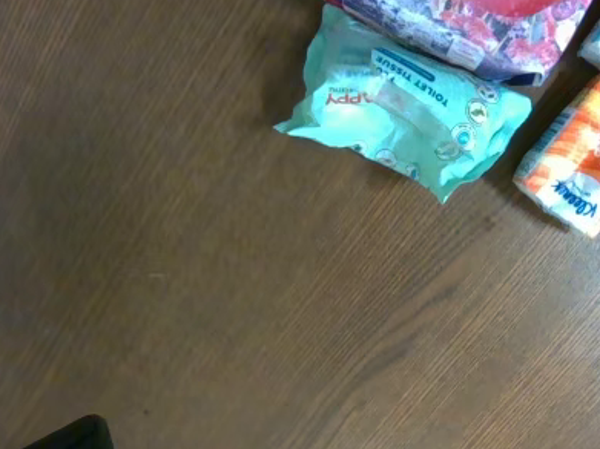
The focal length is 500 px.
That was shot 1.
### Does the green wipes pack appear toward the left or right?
right

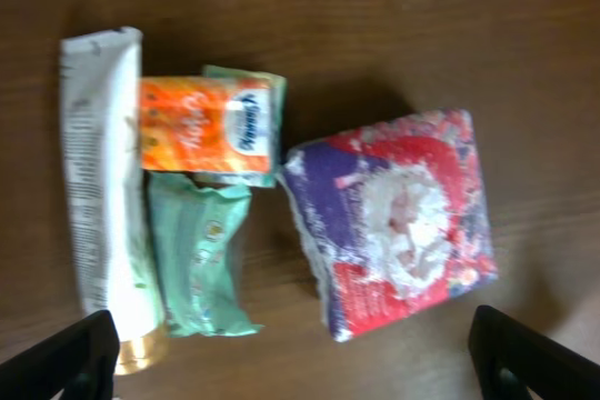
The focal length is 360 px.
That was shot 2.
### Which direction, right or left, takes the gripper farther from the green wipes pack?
right

